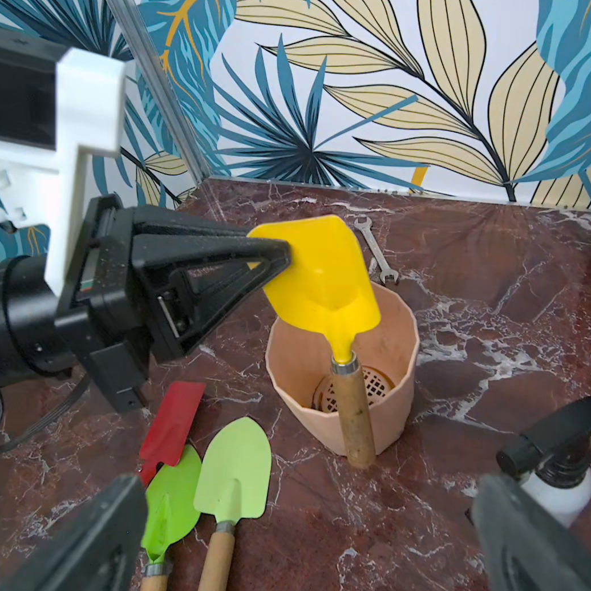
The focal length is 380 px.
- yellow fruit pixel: can't see any yellow fruit
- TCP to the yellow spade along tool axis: 14.1cm
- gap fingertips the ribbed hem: not in frame
